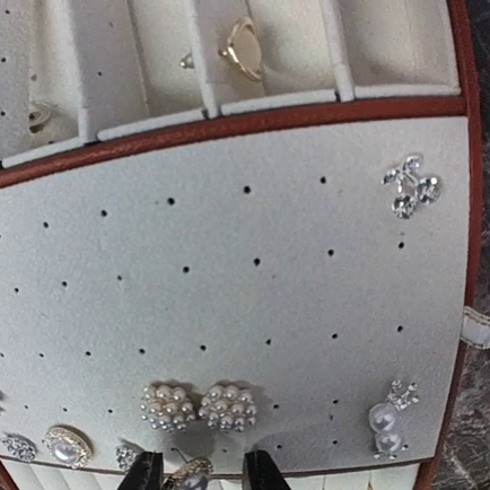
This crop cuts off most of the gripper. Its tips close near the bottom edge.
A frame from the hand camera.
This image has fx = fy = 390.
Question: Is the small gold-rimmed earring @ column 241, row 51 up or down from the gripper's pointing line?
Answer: Shift up.

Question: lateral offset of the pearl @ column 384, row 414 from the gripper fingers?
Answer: My estimate is 1.7 inches right.

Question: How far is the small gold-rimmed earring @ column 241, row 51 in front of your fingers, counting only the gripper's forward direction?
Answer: That'd be 0.7 inches.

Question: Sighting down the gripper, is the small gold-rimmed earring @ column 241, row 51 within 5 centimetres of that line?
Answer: Nope.

